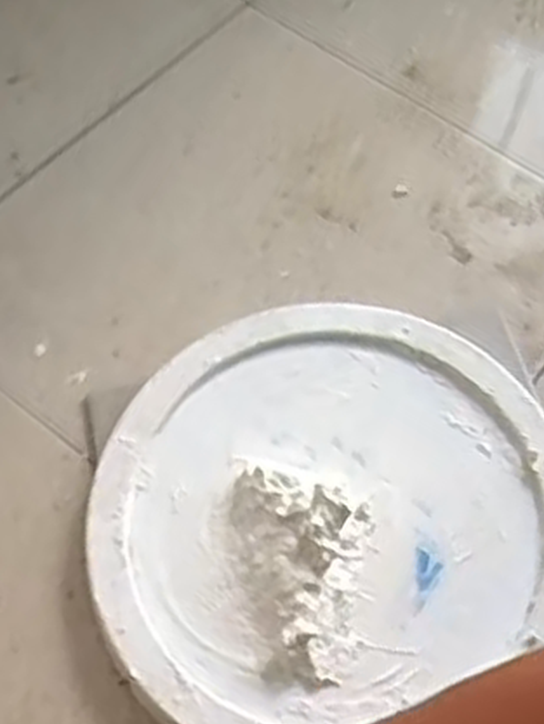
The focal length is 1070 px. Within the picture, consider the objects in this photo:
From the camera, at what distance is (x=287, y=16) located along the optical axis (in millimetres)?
965

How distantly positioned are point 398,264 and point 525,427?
0.175 metres

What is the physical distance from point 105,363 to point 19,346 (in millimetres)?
63

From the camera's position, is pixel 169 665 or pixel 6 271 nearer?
pixel 169 665

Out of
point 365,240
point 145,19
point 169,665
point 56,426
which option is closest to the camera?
point 169,665

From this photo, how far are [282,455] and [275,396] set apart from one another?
42mm

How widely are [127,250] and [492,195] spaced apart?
0.959ft

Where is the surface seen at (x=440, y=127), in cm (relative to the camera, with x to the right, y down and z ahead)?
(14.3, -19.9, 88.3)

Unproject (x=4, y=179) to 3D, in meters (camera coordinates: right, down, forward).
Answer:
(-0.213, -0.147, 0.861)

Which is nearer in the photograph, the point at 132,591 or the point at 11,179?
the point at 132,591

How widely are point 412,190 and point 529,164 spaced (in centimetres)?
10.2

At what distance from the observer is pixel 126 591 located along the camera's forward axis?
648mm

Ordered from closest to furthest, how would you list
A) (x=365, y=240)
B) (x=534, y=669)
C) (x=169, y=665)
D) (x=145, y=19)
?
(x=534, y=669) < (x=169, y=665) < (x=365, y=240) < (x=145, y=19)

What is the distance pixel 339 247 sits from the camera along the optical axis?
2.687ft

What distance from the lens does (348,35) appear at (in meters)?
0.966

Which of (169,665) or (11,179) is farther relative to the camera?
(11,179)

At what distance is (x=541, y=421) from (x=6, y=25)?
591mm

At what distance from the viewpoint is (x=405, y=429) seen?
0.713m

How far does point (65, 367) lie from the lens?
76.3 centimetres

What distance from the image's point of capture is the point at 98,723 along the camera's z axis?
63.7cm

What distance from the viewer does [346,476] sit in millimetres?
697

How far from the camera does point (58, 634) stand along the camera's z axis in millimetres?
669

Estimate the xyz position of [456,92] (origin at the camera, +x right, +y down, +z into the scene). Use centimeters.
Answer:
(15.9, -23.3, 89.9)
